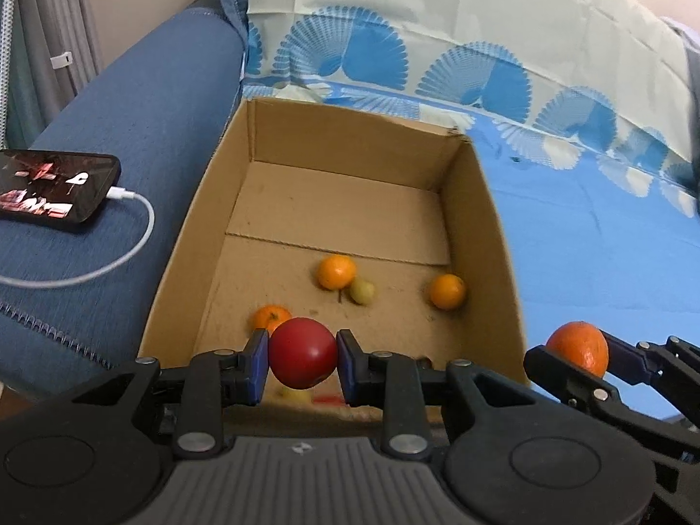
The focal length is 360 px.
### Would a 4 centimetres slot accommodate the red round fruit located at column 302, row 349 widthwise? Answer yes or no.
Yes.

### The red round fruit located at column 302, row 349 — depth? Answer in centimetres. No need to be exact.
13 centimetres.

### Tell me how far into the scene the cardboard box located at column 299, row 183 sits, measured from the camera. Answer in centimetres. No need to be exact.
47 centimetres.

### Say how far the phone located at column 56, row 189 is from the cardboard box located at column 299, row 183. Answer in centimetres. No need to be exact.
30 centimetres.

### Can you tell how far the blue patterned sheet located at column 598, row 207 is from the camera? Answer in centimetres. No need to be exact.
55 centimetres.

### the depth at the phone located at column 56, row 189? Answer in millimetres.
240 millimetres.

